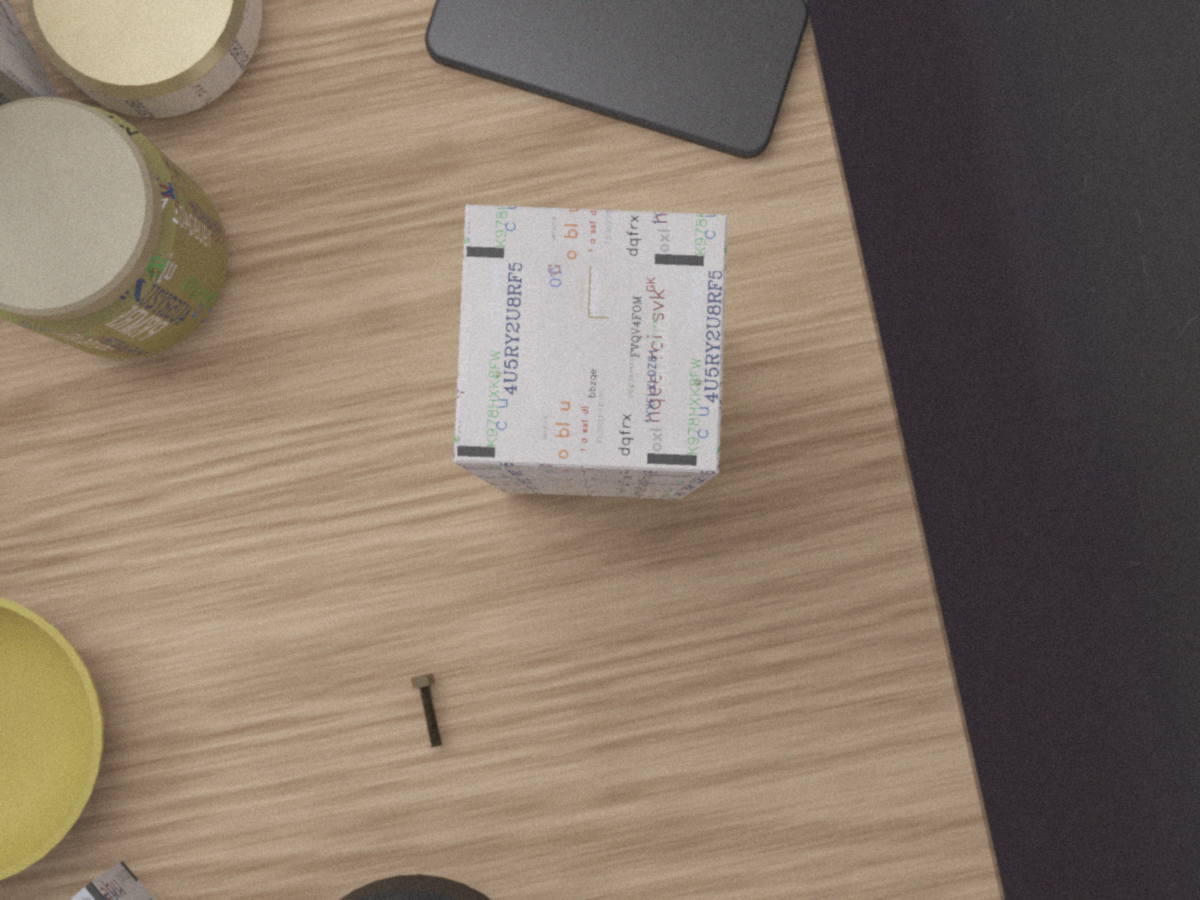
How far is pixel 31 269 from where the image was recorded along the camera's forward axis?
520 mm

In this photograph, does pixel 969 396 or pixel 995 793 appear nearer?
pixel 969 396

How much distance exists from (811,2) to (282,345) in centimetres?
53.5

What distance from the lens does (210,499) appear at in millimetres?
614

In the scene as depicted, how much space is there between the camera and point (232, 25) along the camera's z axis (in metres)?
0.59

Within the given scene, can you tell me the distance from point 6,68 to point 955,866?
0.46 m

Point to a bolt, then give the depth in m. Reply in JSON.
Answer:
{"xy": [428, 706], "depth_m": 0.603}

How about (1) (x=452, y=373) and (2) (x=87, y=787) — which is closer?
(2) (x=87, y=787)

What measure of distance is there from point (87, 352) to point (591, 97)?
221 mm

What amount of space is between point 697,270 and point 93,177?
0.750 feet

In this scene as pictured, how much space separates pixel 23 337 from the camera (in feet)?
2.03

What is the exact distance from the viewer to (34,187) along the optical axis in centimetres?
52.2

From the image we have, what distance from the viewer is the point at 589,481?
0.49m

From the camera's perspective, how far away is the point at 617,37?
2.026 ft

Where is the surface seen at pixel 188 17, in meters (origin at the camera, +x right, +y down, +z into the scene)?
(-0.156, -0.164, 0.591)

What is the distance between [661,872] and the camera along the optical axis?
0.60m

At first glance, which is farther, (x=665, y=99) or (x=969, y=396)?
(x=969, y=396)

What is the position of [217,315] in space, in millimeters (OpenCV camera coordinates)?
(-152, -53, 619)

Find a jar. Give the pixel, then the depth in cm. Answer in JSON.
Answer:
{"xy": [101, 233], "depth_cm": 52.1}
